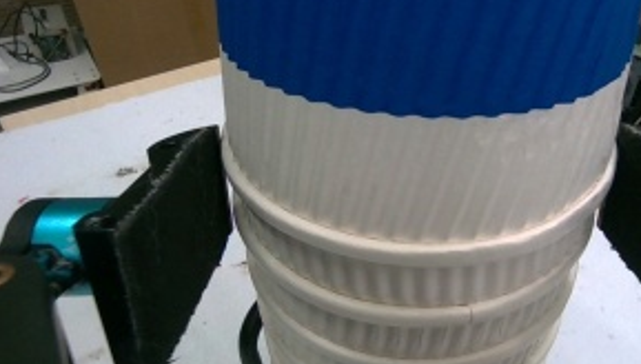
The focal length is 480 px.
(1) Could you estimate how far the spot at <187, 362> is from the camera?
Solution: The range from the camera to the spot at <187, 362> is 29.1 cm.
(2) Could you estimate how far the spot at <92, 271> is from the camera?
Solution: The range from the camera to the spot at <92, 271> is 7.3 cm.
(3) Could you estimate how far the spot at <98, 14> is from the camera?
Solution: The range from the camera to the spot at <98, 14> is 173.2 cm.
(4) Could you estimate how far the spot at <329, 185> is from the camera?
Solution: The range from the camera to the spot at <329, 185> is 6.1 cm.
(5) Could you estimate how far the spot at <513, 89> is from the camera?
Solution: The range from the camera to the spot at <513, 89> is 5.1 cm.
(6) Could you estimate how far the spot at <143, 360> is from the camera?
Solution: The range from the camera to the spot at <143, 360> is 7.7 cm.
